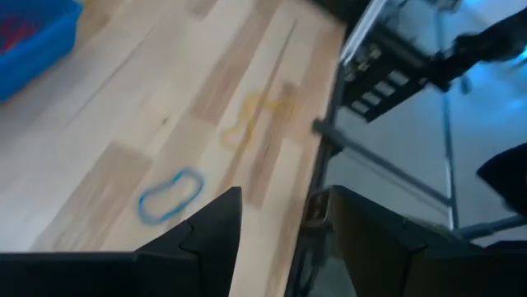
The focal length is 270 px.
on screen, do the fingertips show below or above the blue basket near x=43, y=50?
below
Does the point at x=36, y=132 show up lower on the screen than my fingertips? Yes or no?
no
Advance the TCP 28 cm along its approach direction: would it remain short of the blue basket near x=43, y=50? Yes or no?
no
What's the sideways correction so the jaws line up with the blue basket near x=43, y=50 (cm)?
21.8 cm left
